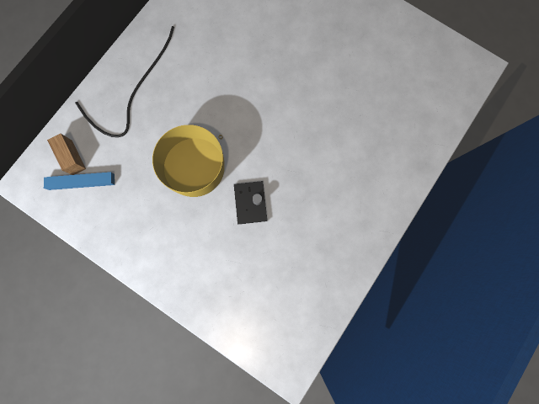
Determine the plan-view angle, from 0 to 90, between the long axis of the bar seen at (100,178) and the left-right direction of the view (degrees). 5°.
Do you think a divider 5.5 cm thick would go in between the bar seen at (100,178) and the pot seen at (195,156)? Yes.
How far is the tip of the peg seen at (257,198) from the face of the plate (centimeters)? 2.4 cm.
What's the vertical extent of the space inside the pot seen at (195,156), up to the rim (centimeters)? 7.3 cm.
